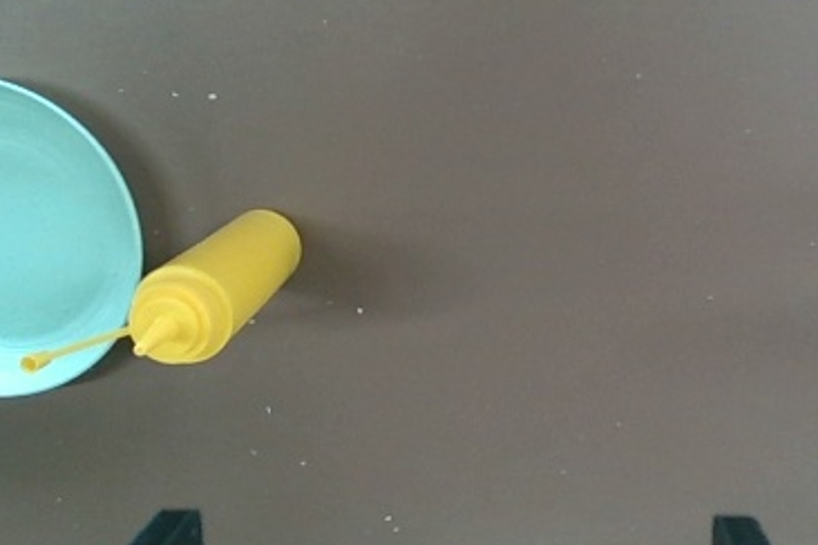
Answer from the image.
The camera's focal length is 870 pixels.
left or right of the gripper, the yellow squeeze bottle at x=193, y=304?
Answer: Left.
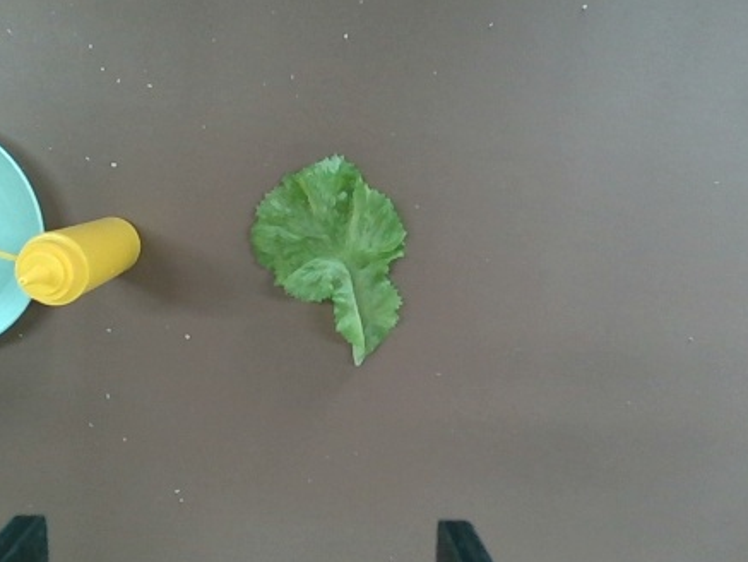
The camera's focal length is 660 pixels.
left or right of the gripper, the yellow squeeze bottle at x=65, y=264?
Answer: Left.
